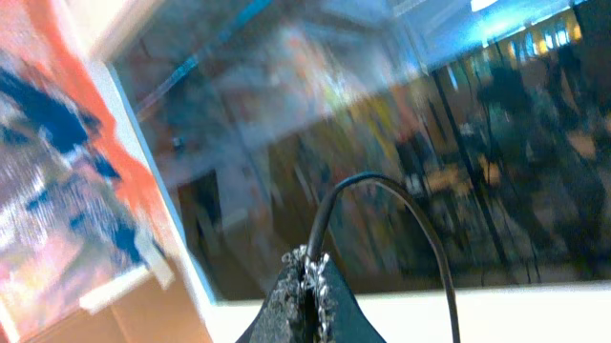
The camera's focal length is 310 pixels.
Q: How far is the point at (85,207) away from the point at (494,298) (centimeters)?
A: I get 106.9 cm.
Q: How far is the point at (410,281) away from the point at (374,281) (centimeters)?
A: I get 8.7 cm.
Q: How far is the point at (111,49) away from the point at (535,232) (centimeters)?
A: I get 126.5 cm.
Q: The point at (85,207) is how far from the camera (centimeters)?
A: 91.8 cm from the camera.
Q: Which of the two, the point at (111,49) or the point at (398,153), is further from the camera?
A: The point at (111,49), it's more distant.
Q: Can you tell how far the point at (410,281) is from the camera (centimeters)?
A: Roughly 68.7 cm.
